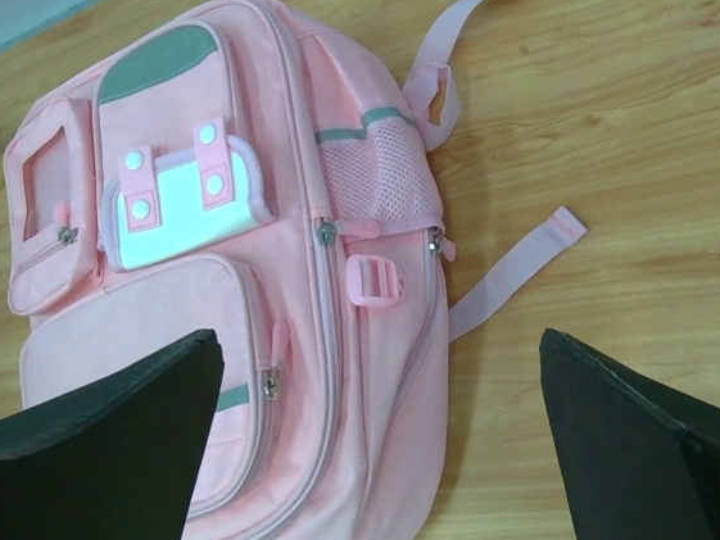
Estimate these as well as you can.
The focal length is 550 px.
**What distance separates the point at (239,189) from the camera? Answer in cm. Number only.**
33.7

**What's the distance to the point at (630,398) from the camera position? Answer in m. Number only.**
0.093

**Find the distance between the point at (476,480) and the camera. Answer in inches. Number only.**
14.9

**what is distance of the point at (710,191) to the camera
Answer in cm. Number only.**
34.9

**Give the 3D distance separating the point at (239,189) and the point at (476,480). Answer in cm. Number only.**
25.3

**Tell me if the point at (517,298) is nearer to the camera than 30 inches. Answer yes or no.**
yes

